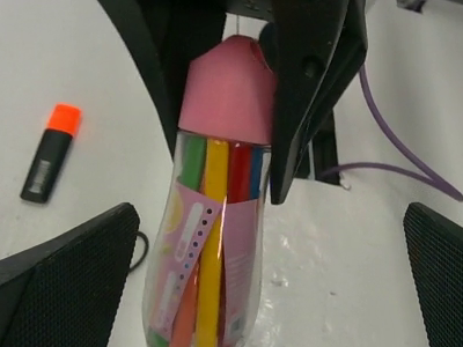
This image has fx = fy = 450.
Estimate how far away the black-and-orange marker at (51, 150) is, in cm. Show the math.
True size ≈ 10.6 cm
Edges: (31, 201), (71, 105)
Size in the image = √((71 − 31)² + (201 − 105)²) = 104 px
Depth = focal length × true size ÷ size in the image = 450 × 10.6 ÷ 104 = 45.9 cm
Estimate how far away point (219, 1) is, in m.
0.19
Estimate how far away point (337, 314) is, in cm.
46.0
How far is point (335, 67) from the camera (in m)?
0.19
